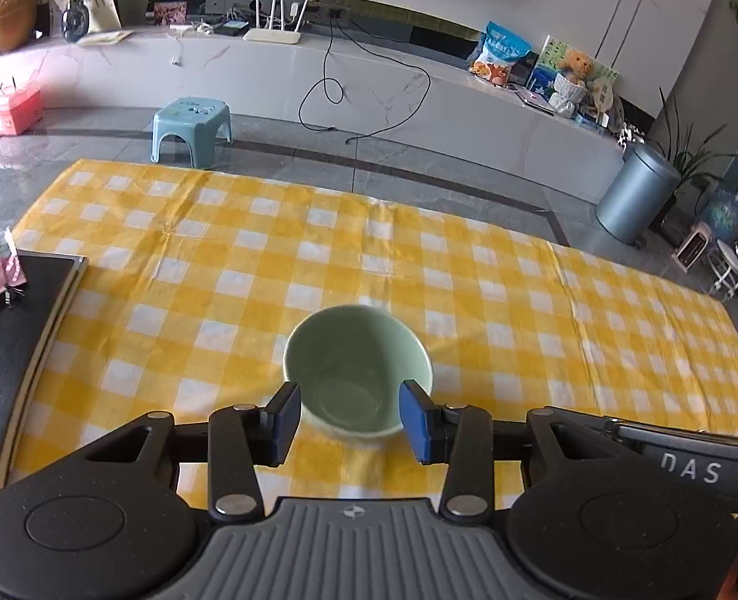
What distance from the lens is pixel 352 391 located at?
0.286 m

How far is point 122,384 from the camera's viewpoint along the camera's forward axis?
0.804ft

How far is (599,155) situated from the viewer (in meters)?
1.395

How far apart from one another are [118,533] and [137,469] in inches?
0.75

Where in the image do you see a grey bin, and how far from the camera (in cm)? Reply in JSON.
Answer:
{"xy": [636, 198], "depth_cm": 130.4}

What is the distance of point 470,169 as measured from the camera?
1.437 metres

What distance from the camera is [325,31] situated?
124.7 cm

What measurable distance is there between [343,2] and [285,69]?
402mm

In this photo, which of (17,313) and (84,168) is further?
(84,168)

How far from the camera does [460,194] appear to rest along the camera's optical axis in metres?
1.288

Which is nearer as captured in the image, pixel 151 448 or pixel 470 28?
pixel 151 448

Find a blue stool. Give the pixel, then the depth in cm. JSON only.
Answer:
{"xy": [191, 129], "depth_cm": 96.1}

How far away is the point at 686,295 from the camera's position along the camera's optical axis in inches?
21.22

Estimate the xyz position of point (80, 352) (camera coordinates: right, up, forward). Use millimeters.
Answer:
(-227, -43, 249)

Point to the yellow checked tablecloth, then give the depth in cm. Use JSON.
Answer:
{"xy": [509, 314], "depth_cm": 38.7}

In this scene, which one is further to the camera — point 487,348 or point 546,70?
point 546,70

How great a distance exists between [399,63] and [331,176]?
0.506m

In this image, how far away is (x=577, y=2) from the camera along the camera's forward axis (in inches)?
42.90

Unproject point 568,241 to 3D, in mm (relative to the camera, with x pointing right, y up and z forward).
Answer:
(729, 208, 1292)

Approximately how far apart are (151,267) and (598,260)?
1.866 feet

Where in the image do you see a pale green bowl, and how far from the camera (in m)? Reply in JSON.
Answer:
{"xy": [357, 367], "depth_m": 0.287}
